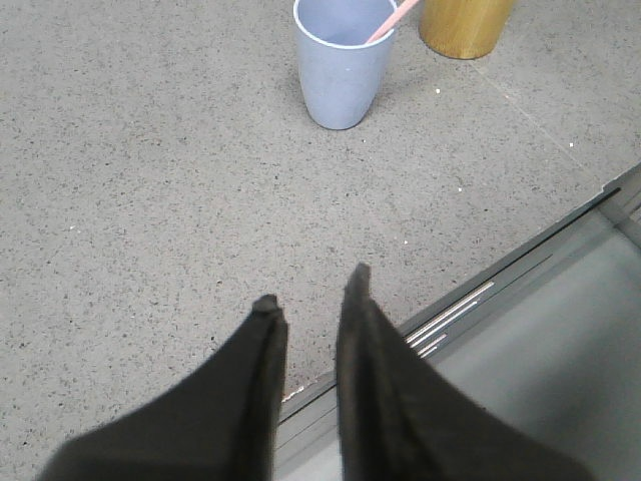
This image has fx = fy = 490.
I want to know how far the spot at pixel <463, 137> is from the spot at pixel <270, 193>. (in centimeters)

18.2cm

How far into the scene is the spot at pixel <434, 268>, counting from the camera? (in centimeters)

38.0cm

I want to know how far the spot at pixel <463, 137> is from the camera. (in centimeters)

44.6cm

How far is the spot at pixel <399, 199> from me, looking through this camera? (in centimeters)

41.1cm

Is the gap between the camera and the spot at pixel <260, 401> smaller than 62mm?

no

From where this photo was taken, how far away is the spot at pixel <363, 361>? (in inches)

3.8in

